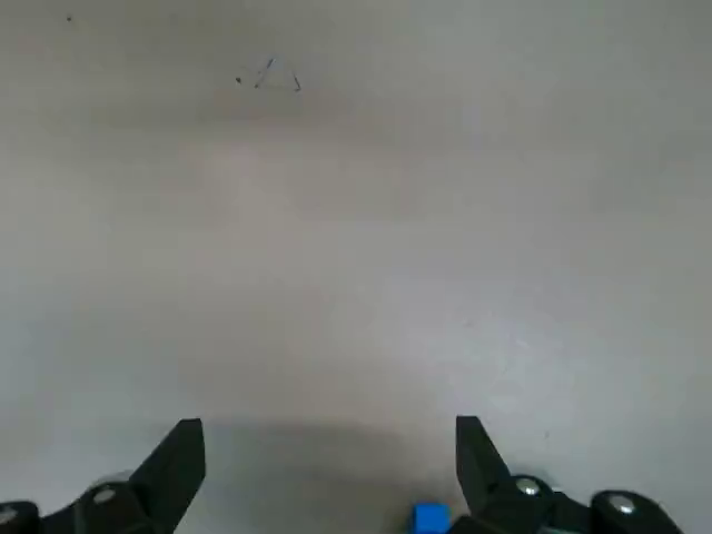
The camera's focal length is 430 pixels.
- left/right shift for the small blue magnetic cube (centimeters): right: 5.4
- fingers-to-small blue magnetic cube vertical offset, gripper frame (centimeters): down: 11.3
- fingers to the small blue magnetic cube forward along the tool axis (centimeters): 10.0
